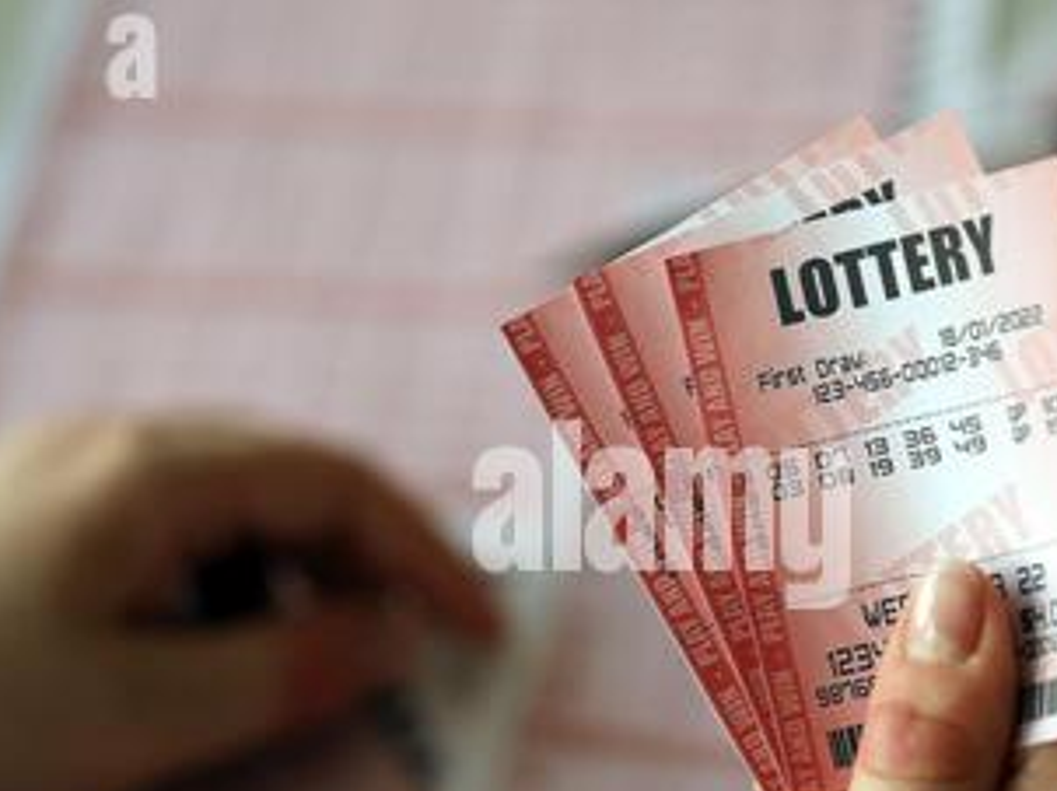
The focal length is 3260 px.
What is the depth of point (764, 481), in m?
0.553
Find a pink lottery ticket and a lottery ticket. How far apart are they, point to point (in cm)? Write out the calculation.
Pink lottery ticket: pixel (659, 337), depth ≈ 55.1 cm
Lottery ticket: pixel (621, 425), depth ≈ 55.6 cm
Offset in the image plane ≈ 1.6 cm
Depth offset = 55.6 − 55.1 = 0.5 cm
Distance = √(offset in the image plane² + depth offset²) = √(1.6² + 0.5²) = 1.7 cm
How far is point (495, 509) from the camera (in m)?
0.832
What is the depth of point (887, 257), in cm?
54.3
